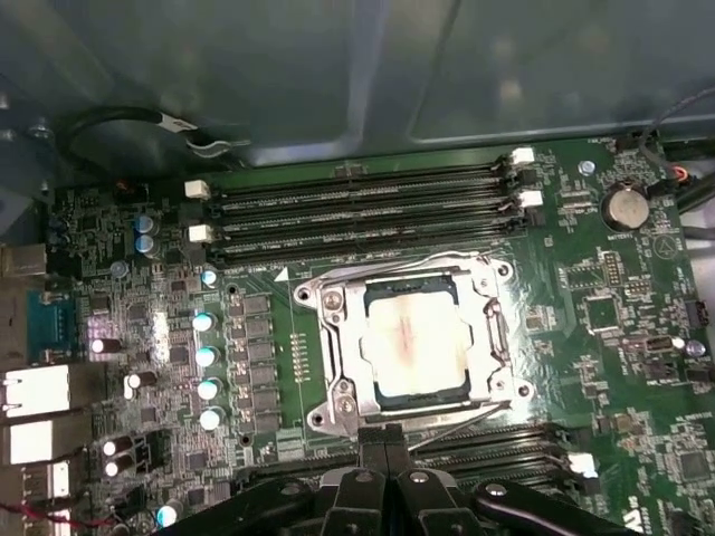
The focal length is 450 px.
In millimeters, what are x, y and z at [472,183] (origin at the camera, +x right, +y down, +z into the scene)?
(56, -43, 213)

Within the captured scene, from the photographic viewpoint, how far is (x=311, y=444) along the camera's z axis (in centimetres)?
19.3

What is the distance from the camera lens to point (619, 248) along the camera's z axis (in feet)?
0.708

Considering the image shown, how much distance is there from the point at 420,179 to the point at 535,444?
13.2cm

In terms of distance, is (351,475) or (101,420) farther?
(101,420)

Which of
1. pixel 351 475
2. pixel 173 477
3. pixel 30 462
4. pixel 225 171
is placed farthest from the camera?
pixel 225 171

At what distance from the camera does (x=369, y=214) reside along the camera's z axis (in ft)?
0.687

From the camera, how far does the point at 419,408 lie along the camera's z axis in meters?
0.193

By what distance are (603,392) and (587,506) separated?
51mm

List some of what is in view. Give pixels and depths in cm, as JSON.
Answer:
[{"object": "thin lever", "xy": [477, 419], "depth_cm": 19.8}, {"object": "cpu", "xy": [416, 341], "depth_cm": 19.5}, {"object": "cover", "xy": [335, 334], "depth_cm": 19.6}]

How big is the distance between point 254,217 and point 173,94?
0.065 meters

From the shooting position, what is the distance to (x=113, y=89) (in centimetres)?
14.3

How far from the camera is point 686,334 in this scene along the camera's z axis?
211 mm

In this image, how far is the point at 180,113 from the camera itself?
0.164 meters

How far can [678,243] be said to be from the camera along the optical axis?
8.59 inches

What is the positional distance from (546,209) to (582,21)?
95 millimetres

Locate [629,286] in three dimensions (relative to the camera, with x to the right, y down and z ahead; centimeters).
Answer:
(13.3, 0.7, 21.3)

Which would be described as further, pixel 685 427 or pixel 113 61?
pixel 685 427
